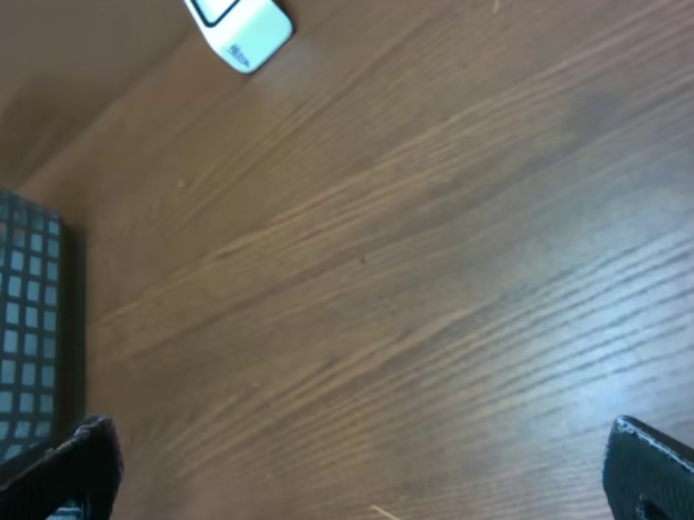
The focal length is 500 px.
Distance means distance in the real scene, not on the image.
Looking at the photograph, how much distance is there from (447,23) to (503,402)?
33.9 centimetres

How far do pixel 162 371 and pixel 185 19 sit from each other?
1.611ft

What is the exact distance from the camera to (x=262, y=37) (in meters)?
0.575

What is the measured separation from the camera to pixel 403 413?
382 mm

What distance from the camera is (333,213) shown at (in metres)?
0.479

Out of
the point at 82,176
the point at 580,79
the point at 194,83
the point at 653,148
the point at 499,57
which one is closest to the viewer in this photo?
the point at 653,148

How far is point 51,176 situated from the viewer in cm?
88.8

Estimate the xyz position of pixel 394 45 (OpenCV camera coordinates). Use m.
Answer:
(0.047, -0.211, 0.490)

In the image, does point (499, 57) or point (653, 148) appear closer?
point (653, 148)

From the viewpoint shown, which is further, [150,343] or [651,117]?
[150,343]

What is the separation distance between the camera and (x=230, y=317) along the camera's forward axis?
522mm

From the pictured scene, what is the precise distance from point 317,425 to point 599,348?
23.3 cm

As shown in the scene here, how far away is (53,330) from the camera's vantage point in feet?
2.087

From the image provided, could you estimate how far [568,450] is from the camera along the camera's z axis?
12.21 inches

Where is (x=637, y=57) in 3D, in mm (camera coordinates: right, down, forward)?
(208, -145, 349)

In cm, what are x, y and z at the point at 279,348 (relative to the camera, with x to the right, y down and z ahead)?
(-6.3, 8.4, 47.3)

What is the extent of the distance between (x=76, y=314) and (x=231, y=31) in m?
0.419

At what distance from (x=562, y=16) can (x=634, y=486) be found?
406 millimetres

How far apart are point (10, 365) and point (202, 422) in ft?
0.823

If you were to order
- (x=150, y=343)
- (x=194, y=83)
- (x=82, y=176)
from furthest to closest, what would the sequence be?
(x=82, y=176)
(x=194, y=83)
(x=150, y=343)

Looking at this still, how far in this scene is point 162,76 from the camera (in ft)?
2.458

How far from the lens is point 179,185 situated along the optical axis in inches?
25.34

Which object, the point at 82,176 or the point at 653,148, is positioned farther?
the point at 82,176
